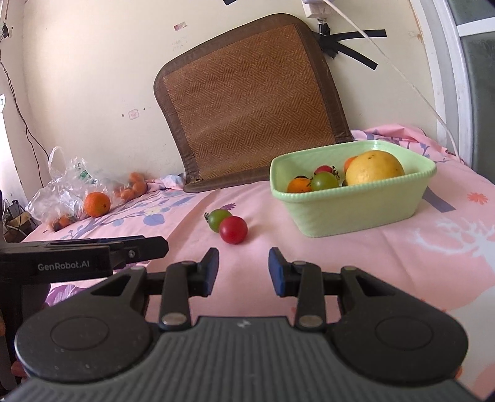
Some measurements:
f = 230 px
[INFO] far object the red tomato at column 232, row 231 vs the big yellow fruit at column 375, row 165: The red tomato
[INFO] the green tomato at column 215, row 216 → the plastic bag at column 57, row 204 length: 55.3 centimeters
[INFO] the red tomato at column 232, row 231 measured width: 3.0 centimeters
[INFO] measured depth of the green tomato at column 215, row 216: 26.3 centimeters
